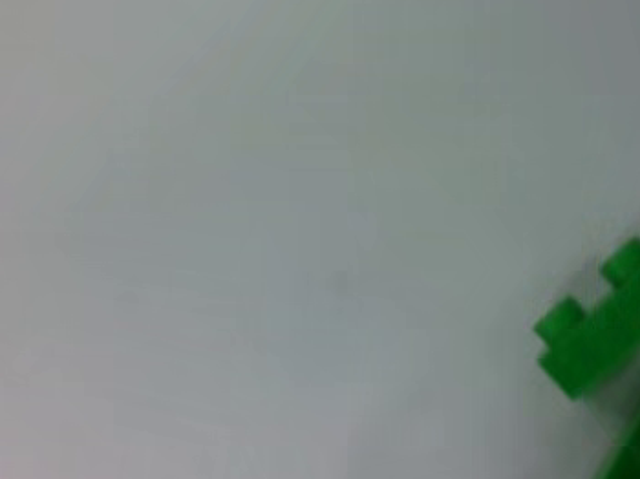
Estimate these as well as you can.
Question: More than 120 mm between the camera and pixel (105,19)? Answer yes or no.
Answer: yes

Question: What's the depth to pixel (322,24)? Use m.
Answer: Somewhere near 0.207 m.

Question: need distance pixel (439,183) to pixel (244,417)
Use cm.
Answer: Estimated: 5.7 cm.

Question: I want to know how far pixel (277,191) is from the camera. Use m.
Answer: 0.208 m, roughly.

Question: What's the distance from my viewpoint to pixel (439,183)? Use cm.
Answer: 20.3 cm, roughly.

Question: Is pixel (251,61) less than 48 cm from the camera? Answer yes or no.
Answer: yes

